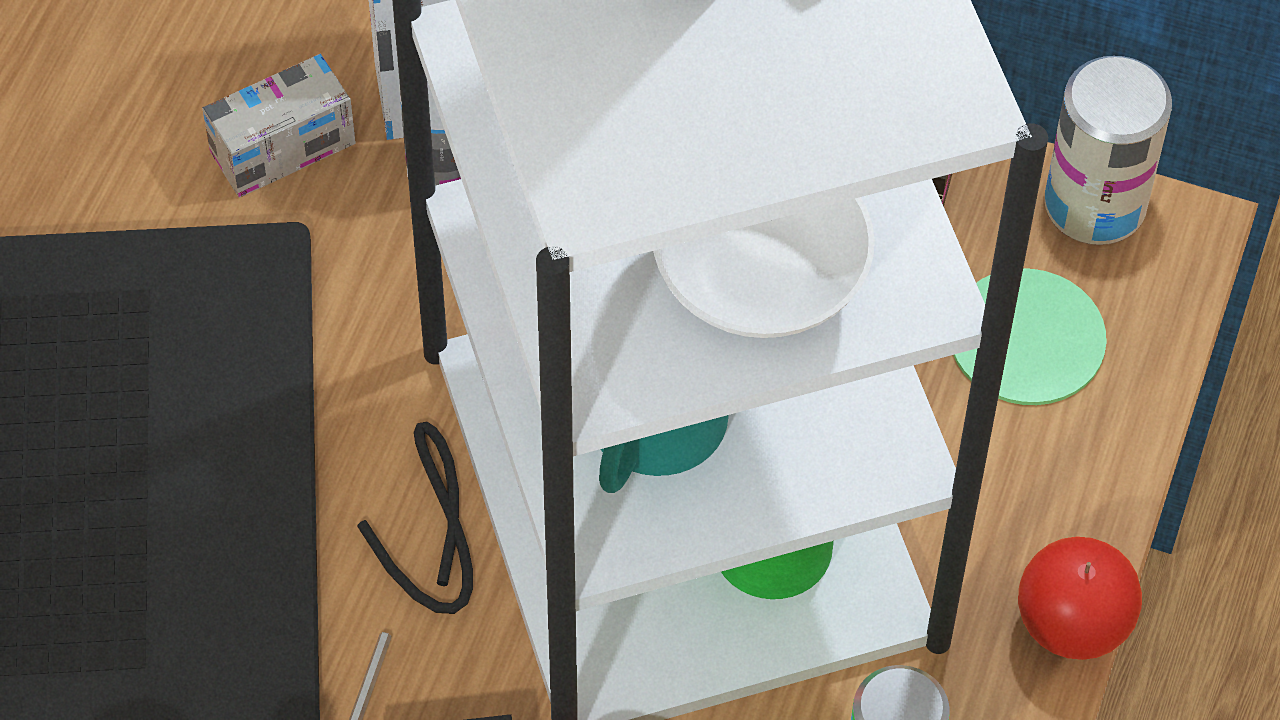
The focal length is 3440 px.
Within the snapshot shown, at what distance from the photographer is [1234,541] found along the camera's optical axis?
297.0 centimetres

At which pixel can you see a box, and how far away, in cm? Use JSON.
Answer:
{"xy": [279, 125], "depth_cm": 217.7}

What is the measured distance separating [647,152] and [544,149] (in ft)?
0.16

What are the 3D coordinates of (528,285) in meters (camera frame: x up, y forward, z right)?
(0.038, 1.756, -0.057)

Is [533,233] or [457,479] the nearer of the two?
[533,233]

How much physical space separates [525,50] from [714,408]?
0.719 feet

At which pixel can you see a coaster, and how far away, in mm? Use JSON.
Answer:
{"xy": [1047, 341], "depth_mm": 2155}

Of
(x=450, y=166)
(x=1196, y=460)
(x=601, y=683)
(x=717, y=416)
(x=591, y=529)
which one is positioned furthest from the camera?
(x=1196, y=460)

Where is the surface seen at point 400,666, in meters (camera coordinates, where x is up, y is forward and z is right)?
(-0.182, 2.041, -0.142)

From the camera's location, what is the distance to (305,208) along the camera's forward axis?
2207 mm

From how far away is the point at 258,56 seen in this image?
2268 millimetres

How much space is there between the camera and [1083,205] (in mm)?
2159

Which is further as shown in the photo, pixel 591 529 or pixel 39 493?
pixel 39 493

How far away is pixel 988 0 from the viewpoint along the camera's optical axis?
7.918 ft

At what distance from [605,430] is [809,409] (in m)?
0.23

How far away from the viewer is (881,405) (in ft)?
6.30

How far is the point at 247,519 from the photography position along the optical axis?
6.814 feet

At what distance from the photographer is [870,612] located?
80.55 inches

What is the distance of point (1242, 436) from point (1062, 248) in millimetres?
879
